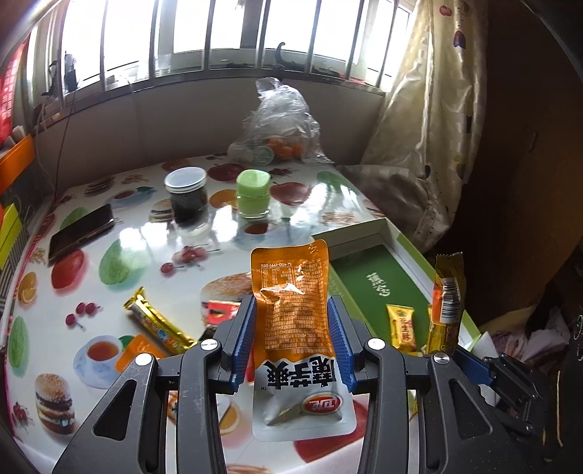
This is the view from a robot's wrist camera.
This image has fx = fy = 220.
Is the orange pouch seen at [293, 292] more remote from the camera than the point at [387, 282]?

No.

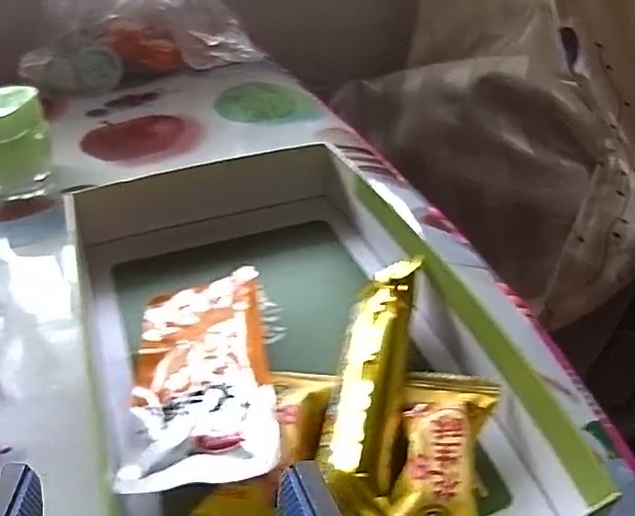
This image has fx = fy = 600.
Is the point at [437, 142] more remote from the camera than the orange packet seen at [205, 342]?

Yes.

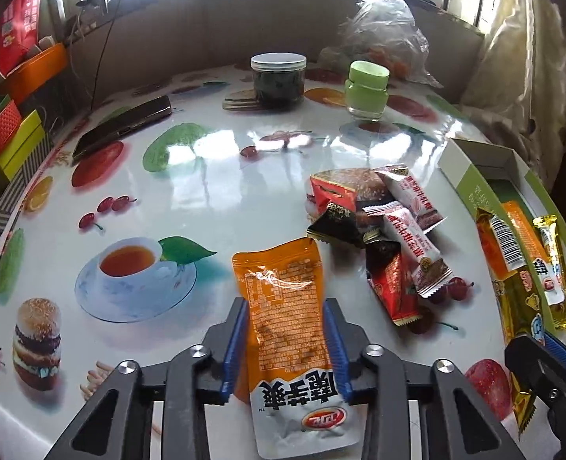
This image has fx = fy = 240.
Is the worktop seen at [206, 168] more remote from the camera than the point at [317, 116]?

No.

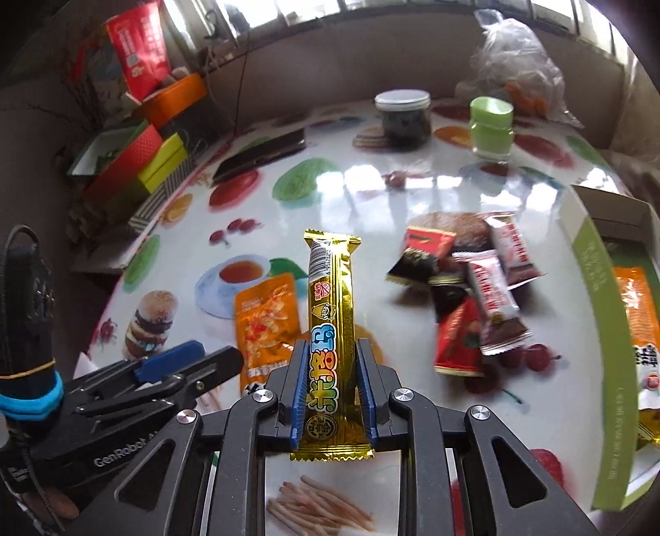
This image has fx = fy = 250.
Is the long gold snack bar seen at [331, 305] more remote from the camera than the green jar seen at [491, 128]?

No.

